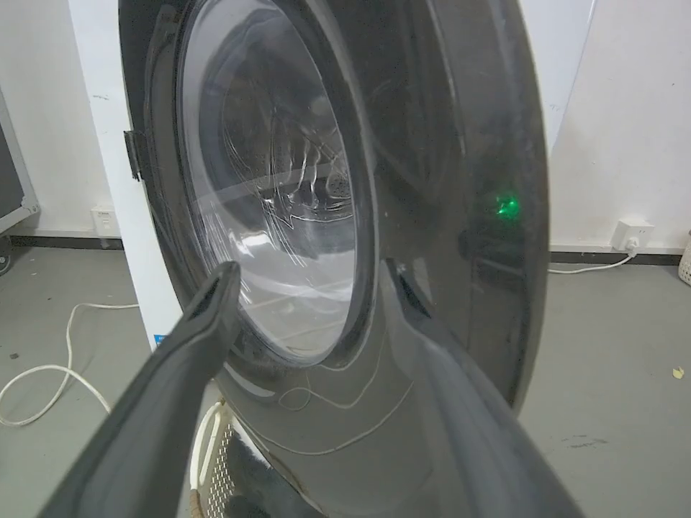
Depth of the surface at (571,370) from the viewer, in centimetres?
Roughly 80.2 centimetres from the viewpoint.
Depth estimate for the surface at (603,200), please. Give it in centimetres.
Around 110.2 centimetres.
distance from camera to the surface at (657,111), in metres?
Depth: 0.973 metres.
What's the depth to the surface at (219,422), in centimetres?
47.4 centimetres, roughly.
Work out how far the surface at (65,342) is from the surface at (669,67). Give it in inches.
My estimate is 65.1 inches.
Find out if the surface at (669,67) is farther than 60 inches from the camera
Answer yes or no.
no
